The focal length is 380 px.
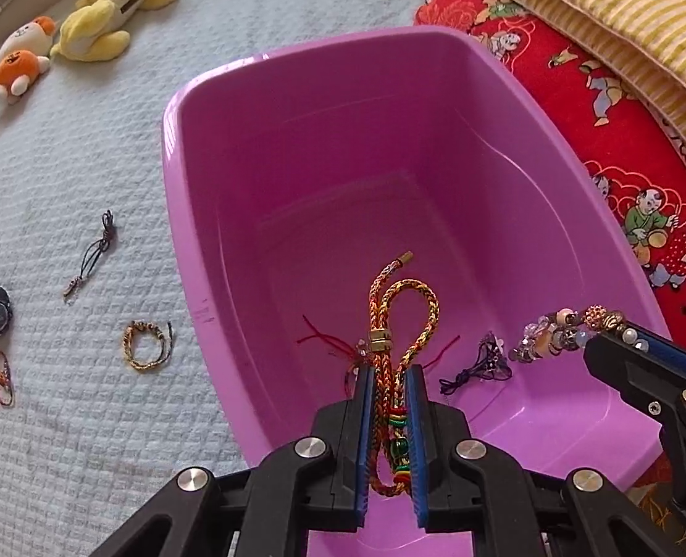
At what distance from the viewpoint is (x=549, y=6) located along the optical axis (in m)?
0.236

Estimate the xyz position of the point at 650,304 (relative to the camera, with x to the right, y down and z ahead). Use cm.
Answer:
(19.7, 1.7, 18.5)

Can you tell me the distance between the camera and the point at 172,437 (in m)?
0.325

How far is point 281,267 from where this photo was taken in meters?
0.379

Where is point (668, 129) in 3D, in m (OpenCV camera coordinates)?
(0.242, -0.116, 0.191)

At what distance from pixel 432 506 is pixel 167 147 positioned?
0.232 metres

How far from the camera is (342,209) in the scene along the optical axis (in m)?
0.403

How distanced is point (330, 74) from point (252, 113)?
0.221ft

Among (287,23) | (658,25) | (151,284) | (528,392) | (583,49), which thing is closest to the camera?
(658,25)

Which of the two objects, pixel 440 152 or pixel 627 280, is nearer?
pixel 627 280

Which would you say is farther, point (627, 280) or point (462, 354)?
point (462, 354)

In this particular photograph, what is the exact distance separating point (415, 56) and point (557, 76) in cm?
12.4

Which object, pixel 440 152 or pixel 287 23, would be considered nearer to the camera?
pixel 440 152

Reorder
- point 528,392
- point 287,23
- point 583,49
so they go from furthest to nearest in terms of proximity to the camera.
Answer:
point 287,23 > point 528,392 > point 583,49

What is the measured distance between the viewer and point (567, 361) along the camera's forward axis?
0.276 meters

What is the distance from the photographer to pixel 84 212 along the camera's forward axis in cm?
39.3

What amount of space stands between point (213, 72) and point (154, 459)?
34.7cm

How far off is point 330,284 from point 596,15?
343 mm

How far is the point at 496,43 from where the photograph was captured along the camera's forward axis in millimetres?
292

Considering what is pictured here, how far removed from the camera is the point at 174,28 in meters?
0.502

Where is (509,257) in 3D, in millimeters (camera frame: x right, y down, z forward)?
(149, -19, 319)

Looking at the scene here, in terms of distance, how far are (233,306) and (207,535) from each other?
0.164 meters

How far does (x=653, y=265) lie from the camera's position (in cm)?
21.2
